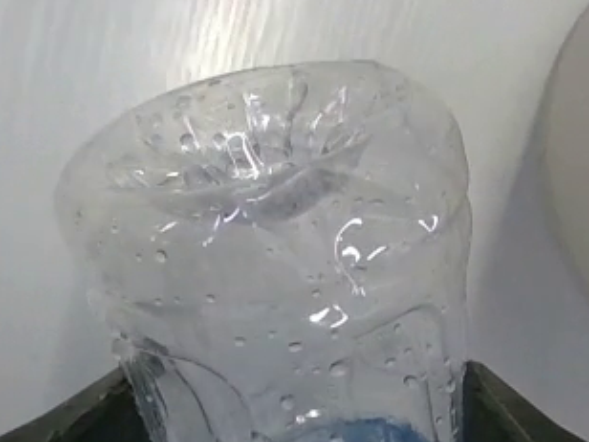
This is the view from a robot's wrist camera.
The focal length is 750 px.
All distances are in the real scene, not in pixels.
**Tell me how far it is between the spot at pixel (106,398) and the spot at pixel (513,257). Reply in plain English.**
Roughly 17.7 centimetres.

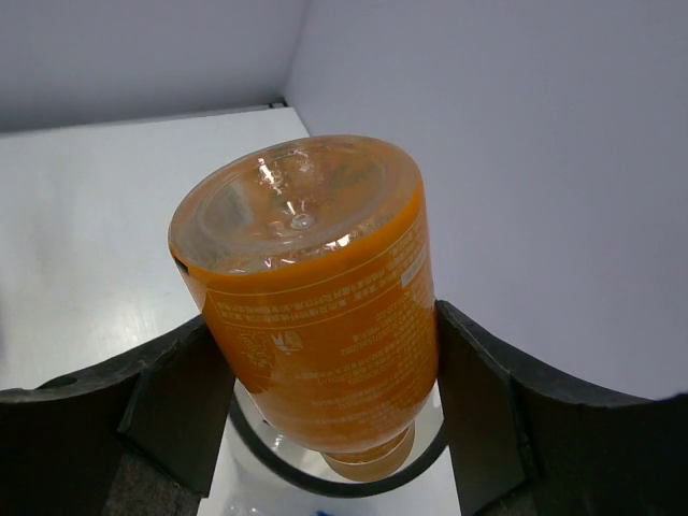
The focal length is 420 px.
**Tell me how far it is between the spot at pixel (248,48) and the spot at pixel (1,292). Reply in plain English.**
Roughly 51.2 centimetres.

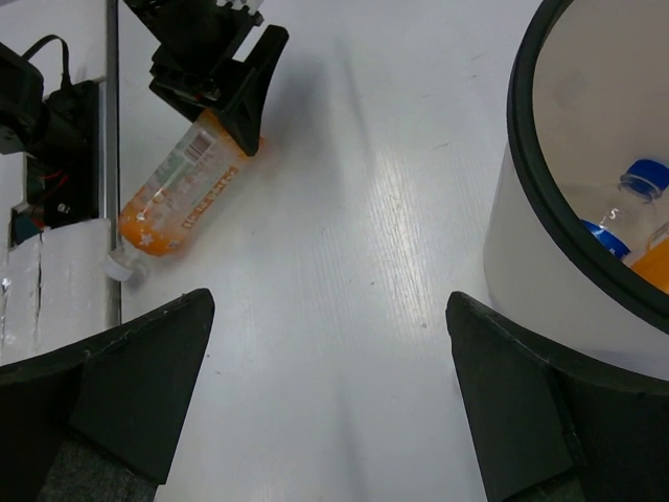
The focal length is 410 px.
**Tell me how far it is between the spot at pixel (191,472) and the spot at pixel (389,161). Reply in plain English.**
Roughly 36.5 centimetres.

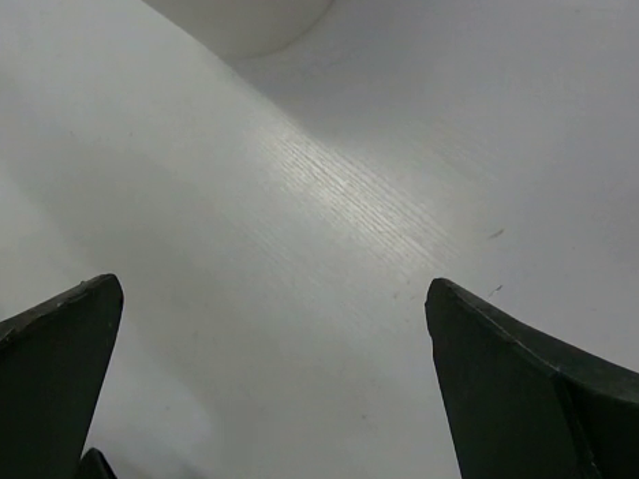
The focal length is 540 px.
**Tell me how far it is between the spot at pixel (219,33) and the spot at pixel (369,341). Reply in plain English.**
Roughly 25.6 centimetres.

